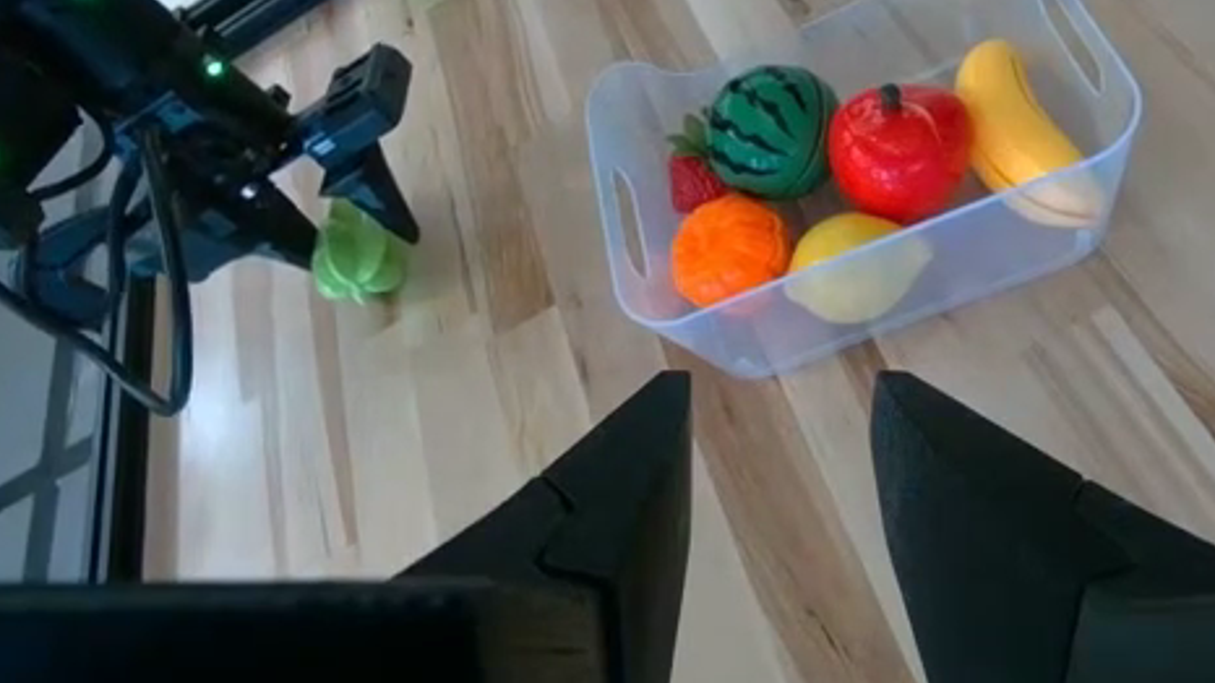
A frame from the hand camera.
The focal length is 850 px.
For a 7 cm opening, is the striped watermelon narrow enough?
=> yes
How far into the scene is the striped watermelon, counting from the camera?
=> 34.8 cm
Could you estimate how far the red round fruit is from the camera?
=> 32.6 cm
